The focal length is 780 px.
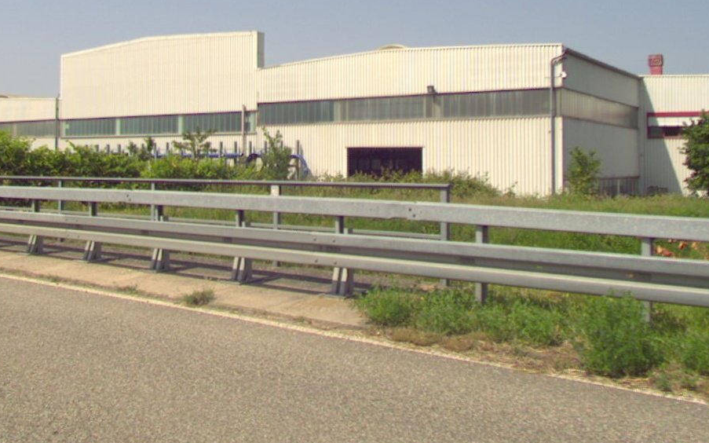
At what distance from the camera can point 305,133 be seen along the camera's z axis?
49.0m

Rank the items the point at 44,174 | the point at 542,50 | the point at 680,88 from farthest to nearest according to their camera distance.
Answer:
the point at 680,88
the point at 542,50
the point at 44,174

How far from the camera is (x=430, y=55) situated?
44.4 meters

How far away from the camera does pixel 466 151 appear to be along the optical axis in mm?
43792

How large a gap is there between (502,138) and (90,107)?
1301 inches

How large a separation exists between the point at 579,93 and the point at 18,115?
45.5 meters

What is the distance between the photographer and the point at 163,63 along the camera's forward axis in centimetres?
5484

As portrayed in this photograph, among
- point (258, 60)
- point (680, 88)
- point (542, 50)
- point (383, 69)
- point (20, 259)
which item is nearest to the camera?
point (20, 259)

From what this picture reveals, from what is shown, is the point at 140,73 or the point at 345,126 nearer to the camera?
the point at 345,126

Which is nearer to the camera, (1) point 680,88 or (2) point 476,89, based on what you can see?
(2) point 476,89

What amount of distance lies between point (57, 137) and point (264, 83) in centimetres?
2149

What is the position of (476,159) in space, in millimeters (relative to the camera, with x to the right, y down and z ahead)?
(6537, -3380, 43528)

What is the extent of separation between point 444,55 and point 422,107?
316 centimetres

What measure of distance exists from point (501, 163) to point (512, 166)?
58 cm

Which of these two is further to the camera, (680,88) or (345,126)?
(680,88)

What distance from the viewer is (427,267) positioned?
62.3 ft

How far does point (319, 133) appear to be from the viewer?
48.5 meters

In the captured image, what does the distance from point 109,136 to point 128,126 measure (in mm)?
2059

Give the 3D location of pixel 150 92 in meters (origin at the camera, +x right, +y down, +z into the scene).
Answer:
(-14.95, -9.16, 55.70)

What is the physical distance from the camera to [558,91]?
135 feet

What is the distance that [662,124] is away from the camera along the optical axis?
55823 mm

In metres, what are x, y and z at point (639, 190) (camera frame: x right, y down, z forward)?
(19.40, -2.25, 56.93)

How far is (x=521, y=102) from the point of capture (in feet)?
138
